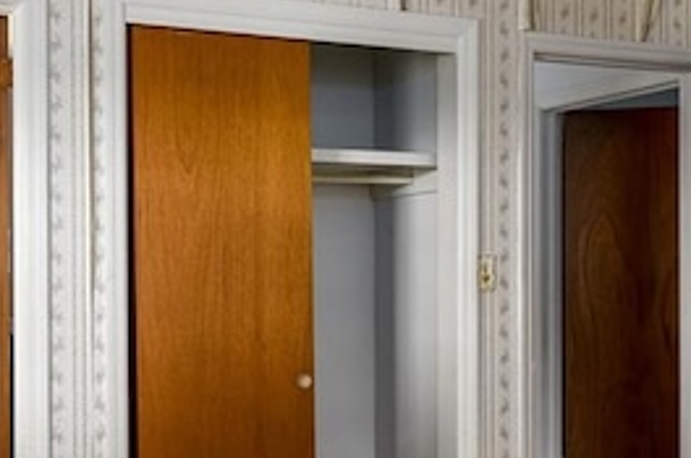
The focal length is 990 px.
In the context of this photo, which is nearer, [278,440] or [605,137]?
[278,440]

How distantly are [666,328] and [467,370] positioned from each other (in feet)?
7.62

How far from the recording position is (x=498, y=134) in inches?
145

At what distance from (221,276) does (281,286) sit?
8.5 inches

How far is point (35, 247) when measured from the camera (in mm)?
2813

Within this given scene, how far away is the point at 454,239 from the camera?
3623mm

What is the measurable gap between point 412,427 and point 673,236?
7.57ft

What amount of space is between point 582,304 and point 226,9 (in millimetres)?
2997

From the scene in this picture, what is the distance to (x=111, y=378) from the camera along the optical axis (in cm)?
291

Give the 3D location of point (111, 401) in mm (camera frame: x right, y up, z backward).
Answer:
(-707, -522, -2911)

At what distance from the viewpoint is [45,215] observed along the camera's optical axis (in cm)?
283

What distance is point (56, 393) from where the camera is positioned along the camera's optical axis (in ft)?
9.29

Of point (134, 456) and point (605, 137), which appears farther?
point (605, 137)

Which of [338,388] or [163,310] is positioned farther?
[338,388]

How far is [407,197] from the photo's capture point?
12.8 ft

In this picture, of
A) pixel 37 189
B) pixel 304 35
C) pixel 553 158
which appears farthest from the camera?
pixel 553 158

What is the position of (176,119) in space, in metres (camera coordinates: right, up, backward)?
(-0.53, 0.34, -3.07)

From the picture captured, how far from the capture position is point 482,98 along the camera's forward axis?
3.66m

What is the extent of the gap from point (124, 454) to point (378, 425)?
1.45 m

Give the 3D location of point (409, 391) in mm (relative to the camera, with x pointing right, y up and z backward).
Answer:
(238, -630, -3898)

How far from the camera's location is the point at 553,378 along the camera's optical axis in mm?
5443

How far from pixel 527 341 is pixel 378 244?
73 centimetres

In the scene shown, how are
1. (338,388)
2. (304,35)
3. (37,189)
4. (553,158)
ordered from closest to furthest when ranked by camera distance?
(37,189) < (304,35) < (338,388) < (553,158)
